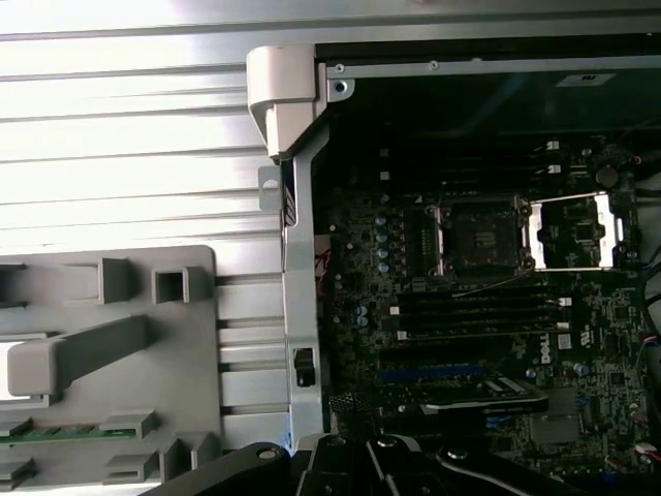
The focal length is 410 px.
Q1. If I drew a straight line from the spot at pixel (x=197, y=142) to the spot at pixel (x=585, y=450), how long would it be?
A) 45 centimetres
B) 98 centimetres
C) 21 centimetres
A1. A

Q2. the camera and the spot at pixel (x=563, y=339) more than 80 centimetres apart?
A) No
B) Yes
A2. A

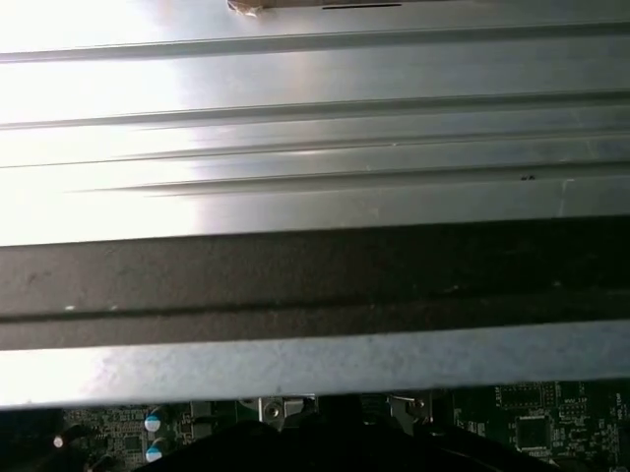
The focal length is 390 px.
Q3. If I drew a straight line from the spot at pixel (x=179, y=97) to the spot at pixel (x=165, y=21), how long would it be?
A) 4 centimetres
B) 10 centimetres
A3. A

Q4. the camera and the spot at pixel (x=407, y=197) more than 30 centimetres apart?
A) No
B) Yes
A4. A

